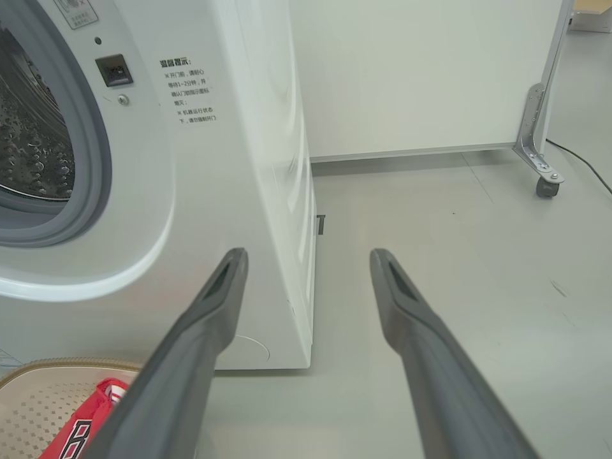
### Tell me the distance between the caster near (544,184) and the point at (343,265).
Approx. 20 inches

### Is the gap between the camera and the caster near (544,184) smaller than 70 inches?
Yep

### Compared to the point at (441,411), how much farther from the lens is the point at (343,265)?
Approx. 24 inches

